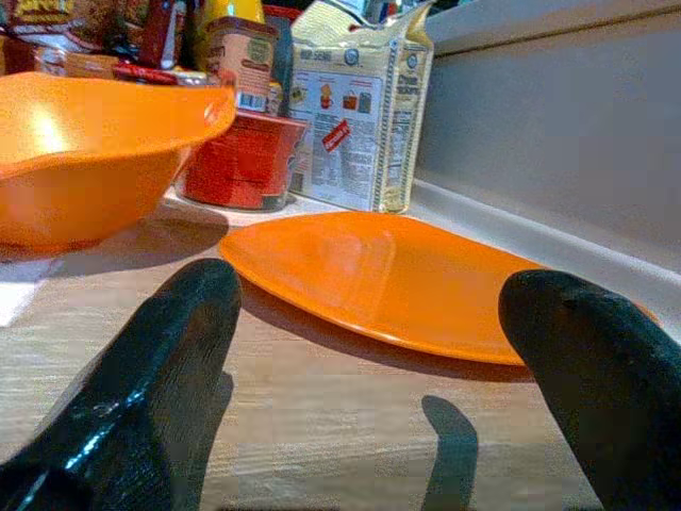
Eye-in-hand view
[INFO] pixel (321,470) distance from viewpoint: 117 millimetres
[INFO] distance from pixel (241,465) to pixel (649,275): 292 millimetres
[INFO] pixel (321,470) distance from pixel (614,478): 72 millimetres
